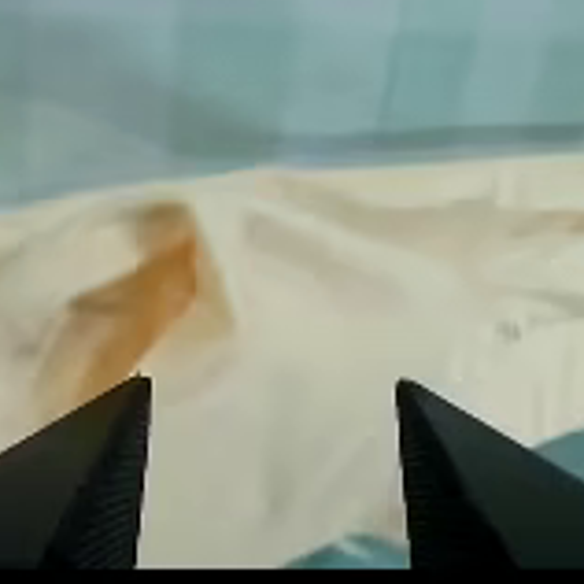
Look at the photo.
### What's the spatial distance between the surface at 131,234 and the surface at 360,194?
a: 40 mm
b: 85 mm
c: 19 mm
b

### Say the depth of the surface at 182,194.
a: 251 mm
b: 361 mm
a

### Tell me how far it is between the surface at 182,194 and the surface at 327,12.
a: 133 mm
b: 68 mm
b

